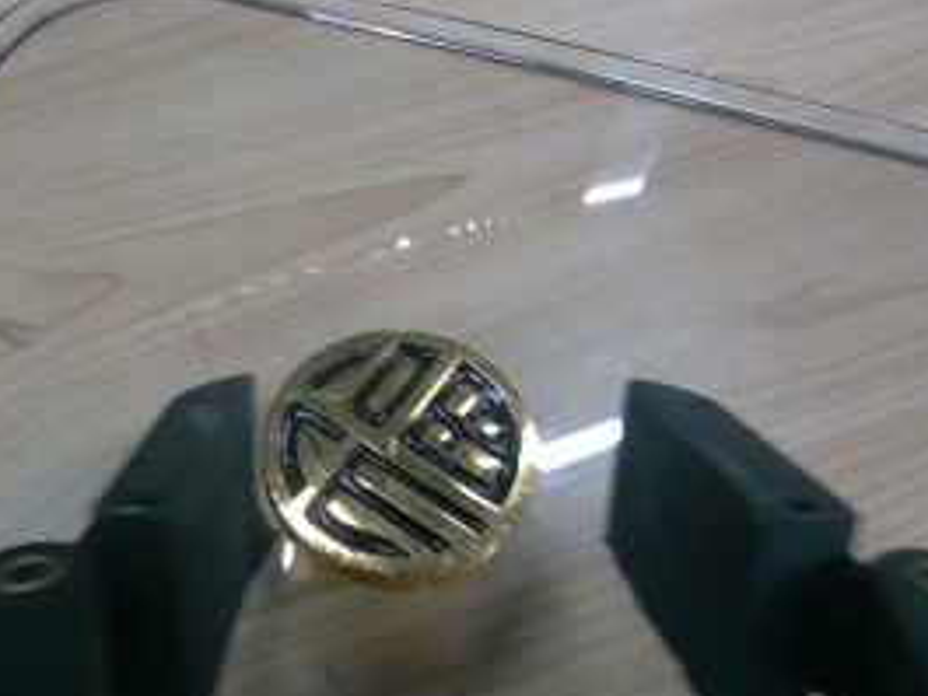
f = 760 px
Operator: Check whether the width of the gold knob located at (404, 456) is under 6 centimeters. (yes/no)
Robot: Yes
Operator: what depth is the gold knob located at (404, 456) at
Use cm.
Robot: It's 9.0 centimeters away.
